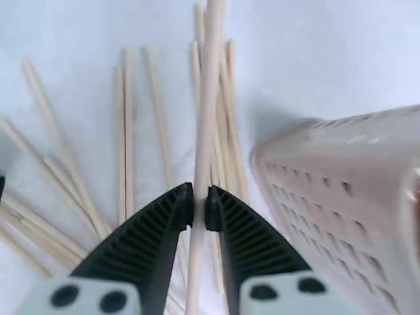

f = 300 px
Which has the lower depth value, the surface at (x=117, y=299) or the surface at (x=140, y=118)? the surface at (x=117, y=299)
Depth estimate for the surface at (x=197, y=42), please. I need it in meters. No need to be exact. 0.22 m
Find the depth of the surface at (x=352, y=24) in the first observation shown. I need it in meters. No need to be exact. 0.24 m
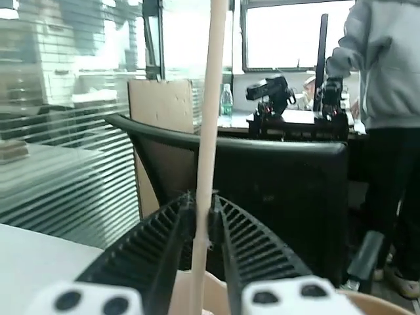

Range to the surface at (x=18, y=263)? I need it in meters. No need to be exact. 0.43 m
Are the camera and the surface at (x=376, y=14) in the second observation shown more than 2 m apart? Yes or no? no
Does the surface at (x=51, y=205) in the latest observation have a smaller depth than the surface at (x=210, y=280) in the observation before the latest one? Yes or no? no
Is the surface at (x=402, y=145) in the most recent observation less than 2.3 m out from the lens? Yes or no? yes
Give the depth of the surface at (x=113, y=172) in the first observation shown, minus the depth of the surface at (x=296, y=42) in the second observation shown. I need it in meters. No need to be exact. -2.25 m
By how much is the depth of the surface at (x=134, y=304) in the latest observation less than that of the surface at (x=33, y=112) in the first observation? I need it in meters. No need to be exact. 0.14 m
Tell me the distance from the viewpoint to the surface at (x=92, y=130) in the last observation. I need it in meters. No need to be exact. 1.04 m
